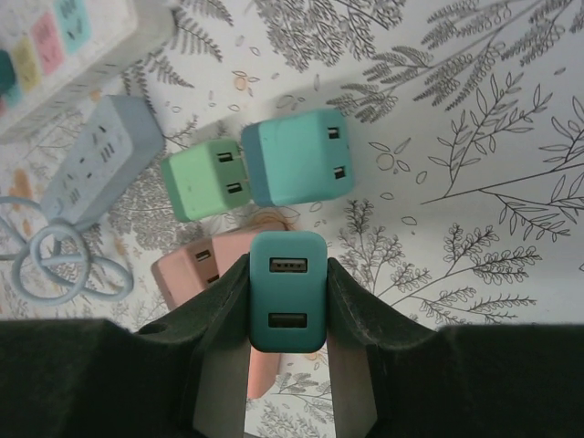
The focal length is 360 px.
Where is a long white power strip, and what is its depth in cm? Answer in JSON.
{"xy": [67, 46], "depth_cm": 23.5}
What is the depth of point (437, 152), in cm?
15.1
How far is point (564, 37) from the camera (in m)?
0.12
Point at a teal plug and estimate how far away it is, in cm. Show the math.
Location: (286, 259)
Endpoints: (286, 352), (289, 232)
Span in the image = sqrt((289 - 286)^2 + (352 - 232)^2) = 120 px
Real span: about 4.0 cm
Depth = focal length * real span / span in the image = 360 * 4.0 / 120 = 12.0 cm
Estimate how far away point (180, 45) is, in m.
0.22
